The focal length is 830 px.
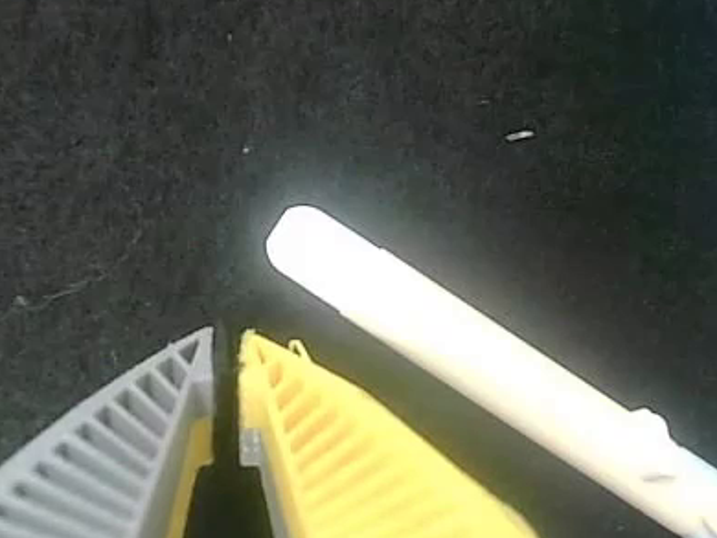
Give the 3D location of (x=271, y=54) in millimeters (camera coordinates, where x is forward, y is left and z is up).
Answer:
(140, 15, 37)

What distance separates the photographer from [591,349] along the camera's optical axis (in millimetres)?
146

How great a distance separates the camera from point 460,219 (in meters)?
0.14

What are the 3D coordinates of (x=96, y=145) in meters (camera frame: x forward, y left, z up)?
(0.136, 0.044, 0.020)

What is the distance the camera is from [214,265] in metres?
0.14

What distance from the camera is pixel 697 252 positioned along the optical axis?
14.9cm

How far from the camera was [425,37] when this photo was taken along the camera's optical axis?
0.14m

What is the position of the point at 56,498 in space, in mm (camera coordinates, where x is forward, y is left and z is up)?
(94, 34, -26)

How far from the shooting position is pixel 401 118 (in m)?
0.14

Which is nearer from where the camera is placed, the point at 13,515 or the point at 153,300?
the point at 13,515

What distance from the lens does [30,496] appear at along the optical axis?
95 millimetres

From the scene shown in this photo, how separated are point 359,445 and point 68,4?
0.287ft

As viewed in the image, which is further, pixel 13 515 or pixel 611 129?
pixel 611 129

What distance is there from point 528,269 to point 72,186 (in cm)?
7.8

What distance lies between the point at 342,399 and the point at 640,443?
51mm

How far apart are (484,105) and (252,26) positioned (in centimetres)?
4.2

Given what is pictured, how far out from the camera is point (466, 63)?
0.473ft

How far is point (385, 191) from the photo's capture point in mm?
142

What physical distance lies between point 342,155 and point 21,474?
0.235 feet

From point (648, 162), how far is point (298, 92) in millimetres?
62

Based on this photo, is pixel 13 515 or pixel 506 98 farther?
pixel 506 98
